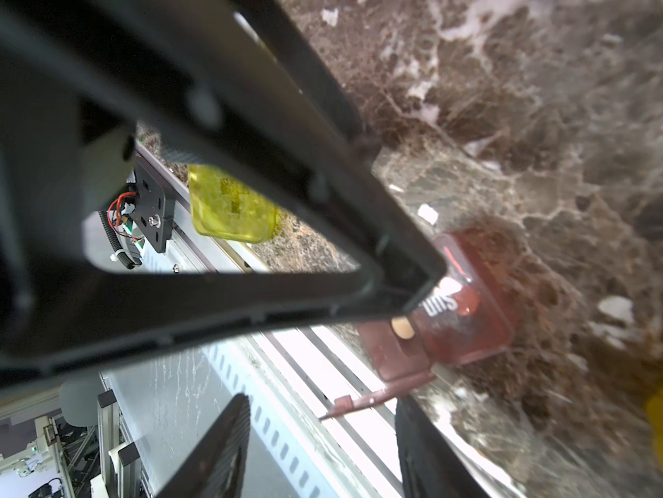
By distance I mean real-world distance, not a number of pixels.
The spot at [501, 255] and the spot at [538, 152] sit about 0.034 metres from each other.
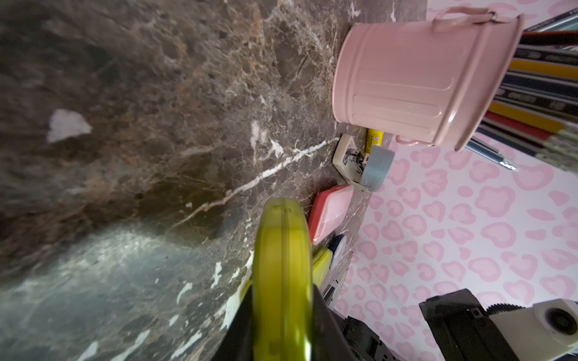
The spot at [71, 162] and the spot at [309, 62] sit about 0.147 metres from each other.
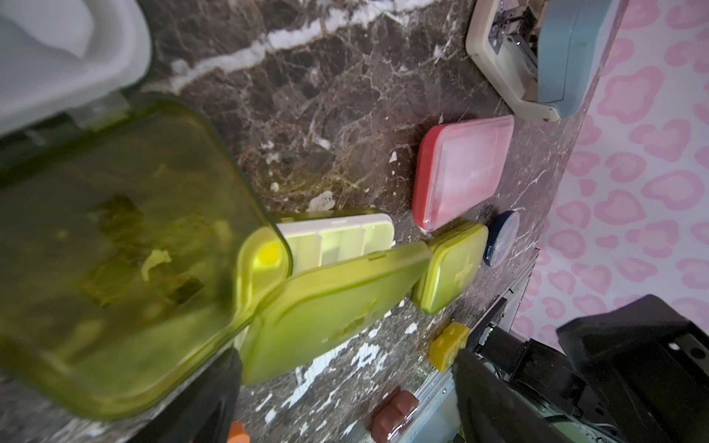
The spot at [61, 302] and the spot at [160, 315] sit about 0.028 metres from each other.
